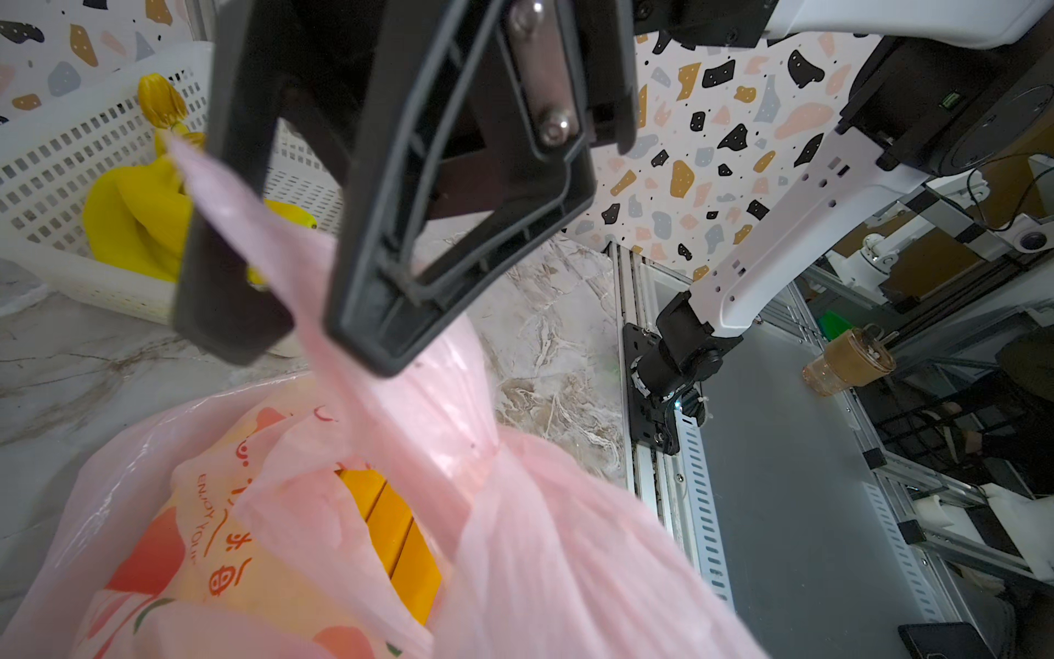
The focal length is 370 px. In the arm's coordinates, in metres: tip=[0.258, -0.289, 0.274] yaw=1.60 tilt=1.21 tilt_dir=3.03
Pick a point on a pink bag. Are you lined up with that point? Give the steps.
Pink bag: at (568, 577)
Spot straight below the gripper: (401, 640)
Error right in the picture ~ -0.003 m
Error up in the picture ~ -0.011 m (measured parallel to the ground, though from here the point appears above the landing spot)
Picture right, in the arm's axes = (cos(yaw), sin(yaw)) = (cos(1.60), sin(1.60)) = (-0.029, 1.000)
Picture up, in the arm's axes = (-sin(yaw), cos(yaw)) = (-1.000, -0.029)
Move = error right * picture right + error up * picture up = -0.003 * (-0.029, 1.000) + (-0.011) * (-1.000, -0.029) = (0.011, -0.003) m
Target = tip + move = (0.258, -0.289) + (0.011, -0.003) = (0.269, -0.292) m
Distance to move = sqrt(0.011**2 + (-0.003)**2) = 0.011 m
Lined up (within 0.02 m)? 0.011 < 0.02, so yes
